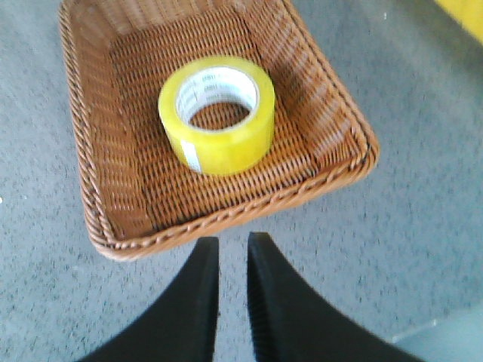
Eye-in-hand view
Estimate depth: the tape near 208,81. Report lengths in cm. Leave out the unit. 37.7
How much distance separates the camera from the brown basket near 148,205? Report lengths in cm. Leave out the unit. 35.0
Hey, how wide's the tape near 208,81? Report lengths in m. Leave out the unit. 0.104
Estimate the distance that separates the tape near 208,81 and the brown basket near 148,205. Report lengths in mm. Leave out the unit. 138
